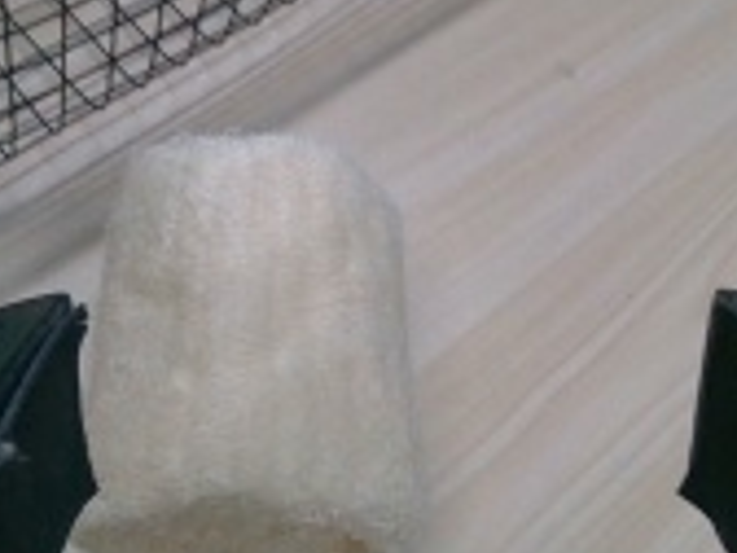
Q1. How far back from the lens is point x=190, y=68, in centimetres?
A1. 25.7cm

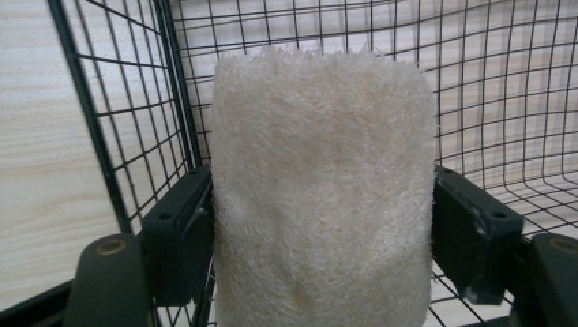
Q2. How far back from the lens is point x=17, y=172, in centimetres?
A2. 14.3cm

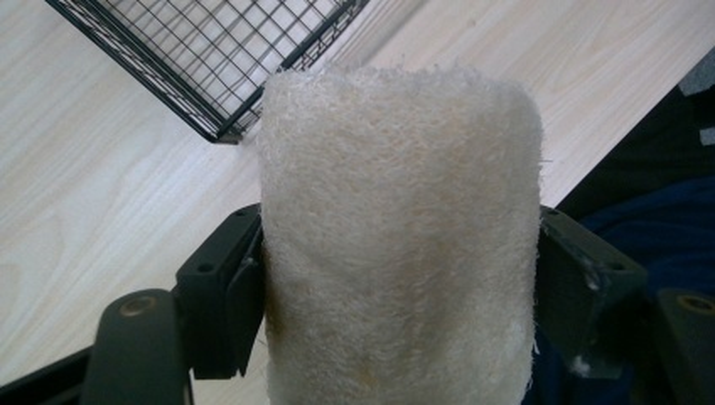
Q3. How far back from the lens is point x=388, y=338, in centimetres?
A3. 7.1cm

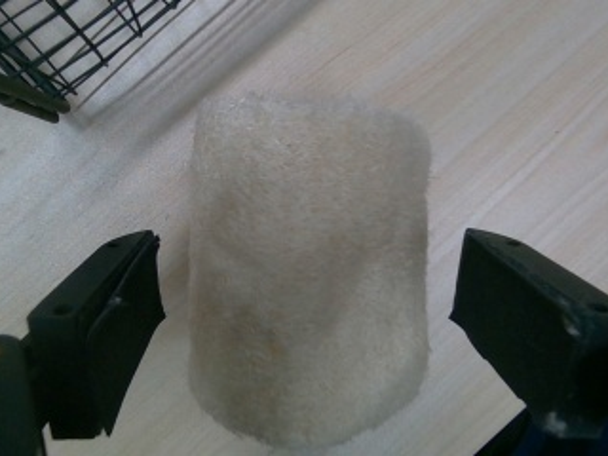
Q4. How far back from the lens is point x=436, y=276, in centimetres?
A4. 16.8cm

